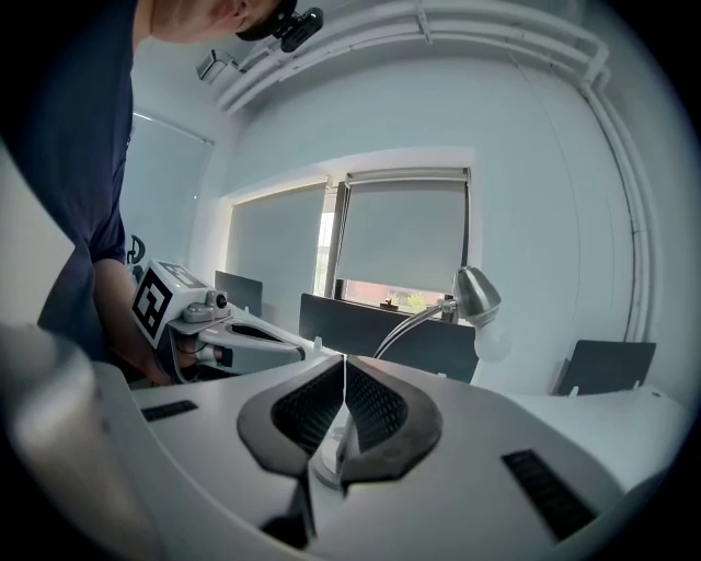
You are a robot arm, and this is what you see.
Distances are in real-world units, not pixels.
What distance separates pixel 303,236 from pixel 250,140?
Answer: 1333 mm
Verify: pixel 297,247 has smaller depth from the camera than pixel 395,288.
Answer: No
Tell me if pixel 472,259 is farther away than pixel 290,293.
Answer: No
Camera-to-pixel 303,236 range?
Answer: 1118 mm
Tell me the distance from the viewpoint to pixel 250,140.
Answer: 1275 mm
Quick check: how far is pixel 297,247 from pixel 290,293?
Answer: 335 mm
